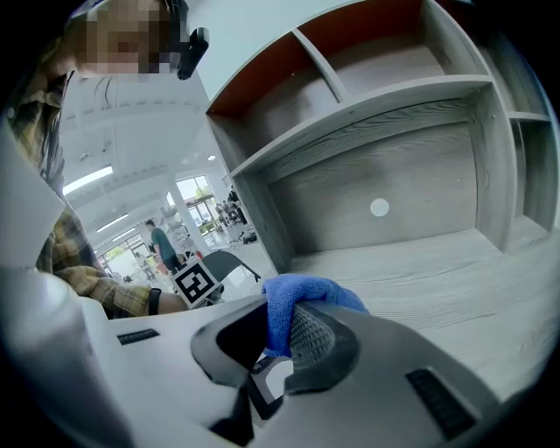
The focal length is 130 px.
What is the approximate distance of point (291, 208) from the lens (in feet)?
1.447

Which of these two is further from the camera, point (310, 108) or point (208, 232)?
point (208, 232)

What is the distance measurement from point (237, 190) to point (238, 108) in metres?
0.275

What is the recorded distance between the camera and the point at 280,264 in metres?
0.425

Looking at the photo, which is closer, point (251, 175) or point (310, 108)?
point (310, 108)

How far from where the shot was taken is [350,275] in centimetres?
29.4

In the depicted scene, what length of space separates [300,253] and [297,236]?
7.1 centimetres

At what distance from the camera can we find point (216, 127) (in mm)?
309

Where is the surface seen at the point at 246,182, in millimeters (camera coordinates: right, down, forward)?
(-96, -130, 370)

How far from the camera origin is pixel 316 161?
326 mm

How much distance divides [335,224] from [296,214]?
5.25 inches

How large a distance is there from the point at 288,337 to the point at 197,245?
4.129m

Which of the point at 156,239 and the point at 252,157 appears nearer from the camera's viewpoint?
the point at 252,157

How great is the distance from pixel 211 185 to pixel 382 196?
14.299 ft

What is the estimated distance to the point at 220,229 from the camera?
12.868ft

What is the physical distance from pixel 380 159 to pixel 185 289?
0.493 meters

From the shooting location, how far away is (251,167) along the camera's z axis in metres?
0.332

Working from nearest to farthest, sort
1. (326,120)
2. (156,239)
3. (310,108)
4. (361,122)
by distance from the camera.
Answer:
(326,120) → (361,122) → (310,108) → (156,239)

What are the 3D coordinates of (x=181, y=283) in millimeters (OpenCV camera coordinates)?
(-168, 99, 186)

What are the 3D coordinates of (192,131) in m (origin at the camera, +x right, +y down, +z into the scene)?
(-1.716, -1.897, 2.013)

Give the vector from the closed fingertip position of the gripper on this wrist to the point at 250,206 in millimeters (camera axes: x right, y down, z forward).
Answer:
(-75, -112, 265)

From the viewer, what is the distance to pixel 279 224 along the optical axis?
1.506 ft

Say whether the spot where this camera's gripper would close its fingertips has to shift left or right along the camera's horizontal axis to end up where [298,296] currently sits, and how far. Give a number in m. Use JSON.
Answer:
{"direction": "right", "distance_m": 0.021}

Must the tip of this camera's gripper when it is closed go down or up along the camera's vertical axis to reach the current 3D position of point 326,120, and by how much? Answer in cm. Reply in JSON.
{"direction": "up", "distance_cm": 24.0}

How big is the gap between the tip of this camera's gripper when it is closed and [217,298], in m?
0.171

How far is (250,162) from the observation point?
11.28 inches

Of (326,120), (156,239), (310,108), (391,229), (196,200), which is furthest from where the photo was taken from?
(196,200)
